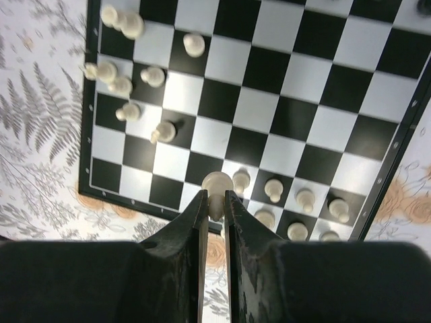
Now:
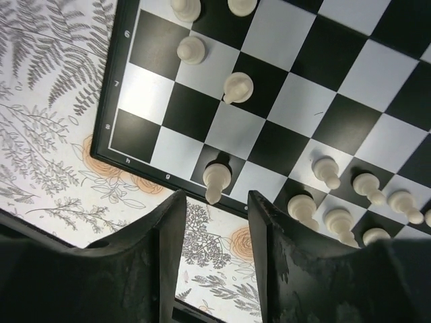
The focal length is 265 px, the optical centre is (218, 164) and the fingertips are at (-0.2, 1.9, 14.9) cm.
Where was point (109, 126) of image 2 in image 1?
[88, 169]
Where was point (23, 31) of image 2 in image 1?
[31, 115]
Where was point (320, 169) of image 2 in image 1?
[235, 181]
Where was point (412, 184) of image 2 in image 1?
[309, 182]
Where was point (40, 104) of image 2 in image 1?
[44, 161]
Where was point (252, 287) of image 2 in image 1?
[221, 292]
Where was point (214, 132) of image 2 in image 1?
[157, 164]
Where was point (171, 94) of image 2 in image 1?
[124, 143]
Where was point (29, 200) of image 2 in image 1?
[42, 235]
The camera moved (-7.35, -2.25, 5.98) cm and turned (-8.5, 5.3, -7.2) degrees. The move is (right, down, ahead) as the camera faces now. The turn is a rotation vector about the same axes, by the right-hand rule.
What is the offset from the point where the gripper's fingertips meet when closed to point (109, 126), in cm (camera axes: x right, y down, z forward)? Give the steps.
Same point in image 1: (88, 169)
Lens distortion: small
With the camera's turn undone = (88, 169) rotated by (8.5, -5.3, 7.2) degrees = (57, 110)
Disparity in x = 57 − 109 = -52 px
Pixels from centre = 57 − 218 = -161 px
Depth = (focal length × move right − pixels from centre × move ahead) / disparity = (265 × (-7.35) − (-161) × 5.98) / (-52) = (-1947.75 − (-962.78)) / (-52) = -984.97 / (-52) = 18.9 cm
Right of the camera = (x − centre x) × depth / focal length = (109 − 218) × 18.9 / 265 = -7.8 cm
Down from the camera = (y − centre y) × depth / focal length = (126 − 164) × 18.9 / 265 = -2.7 cm
Offset = (right, down, depth) − fingertips = (-7.8, -2.7, 18.9) − (-0.2, 1.9, 14.9) = (-7.6, -4.6, 4.0) cm
If I closed now, would that point be between the fingertips? no
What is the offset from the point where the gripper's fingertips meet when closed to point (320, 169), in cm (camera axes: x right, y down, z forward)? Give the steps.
Same point in image 1: (235, 181)
Lens distortion: small
With the camera's turn undone = (235, 181) rotated by (8.5, -5.3, 7.2) degrees = (211, 142)
Disparity in x = 211 − 320 = -109 px
Pixels from centre = 211 − 218 = -7 px
Depth = (focal length × move right − pixels from centre × move ahead) / disparity = (265 × (-7.35) − (-7) × 5.98) / (-109) = (-1947.75 − (-41.86)) / (-109) = -1905.89 / (-109) = 17.5 cm
Right of the camera = (x − centre x) × depth / focal length = (320 − 218) × 17.5 / 265 = 6.7 cm
Down from the camera = (y − centre y) × depth / focal length = (169 − 164) × 17.5 / 265 = 0.3 cm
Offset = (right, down, depth) − fingertips = (6.7, 0.3, 17.5) − (-0.2, 1.9, 14.9) = (6.9, -1.6, 2.6) cm
If I closed now, would that point be between the fingertips? no
